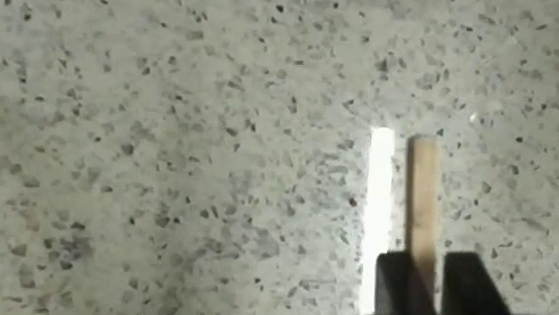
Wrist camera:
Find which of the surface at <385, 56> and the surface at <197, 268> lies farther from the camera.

the surface at <385, 56>

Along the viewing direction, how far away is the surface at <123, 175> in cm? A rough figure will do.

23 cm

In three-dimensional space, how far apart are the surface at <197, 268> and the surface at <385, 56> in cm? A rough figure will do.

10 cm

